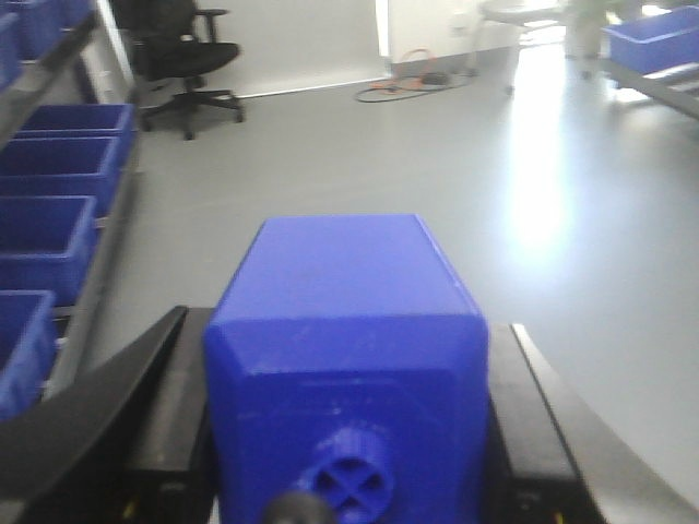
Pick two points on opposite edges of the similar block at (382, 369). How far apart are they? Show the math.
Actual size ≈ 4.2 cm
Endpoints: (206, 369), (485, 369)
Size in the image = 485 − 206 = 279 px
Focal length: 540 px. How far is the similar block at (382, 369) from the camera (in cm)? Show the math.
Depth = focal length × actual size ÷ size in the image = 540 × 4.2 ÷ 279 = 8.1 cm
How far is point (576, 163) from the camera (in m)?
2.350
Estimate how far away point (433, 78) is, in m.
3.524
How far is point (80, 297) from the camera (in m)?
1.504
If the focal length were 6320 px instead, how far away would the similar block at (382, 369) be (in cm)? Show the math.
Depth = focal length × actual size ÷ size in the image = 6320 × 4.2 ÷ 279 = 95.1 cm
